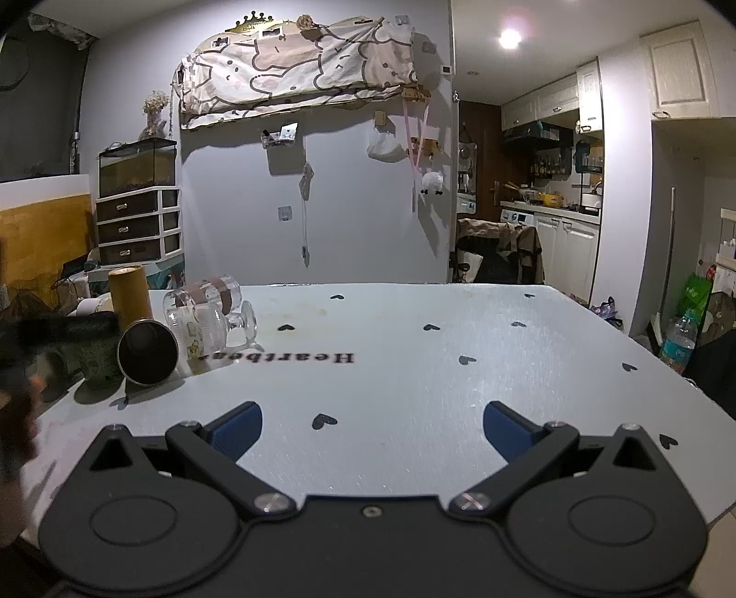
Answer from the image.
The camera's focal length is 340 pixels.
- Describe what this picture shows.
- A dark gripper faces a white table with small heart prints and cups gathered on its left side, with a gray wall and a kitchen area behind.
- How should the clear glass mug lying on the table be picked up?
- Gently, with a light but secure grip.
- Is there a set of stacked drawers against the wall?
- Yes, a white-framed set of dark drawers stands on the left by the wall.
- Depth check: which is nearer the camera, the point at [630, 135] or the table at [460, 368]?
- The table at [460, 368].
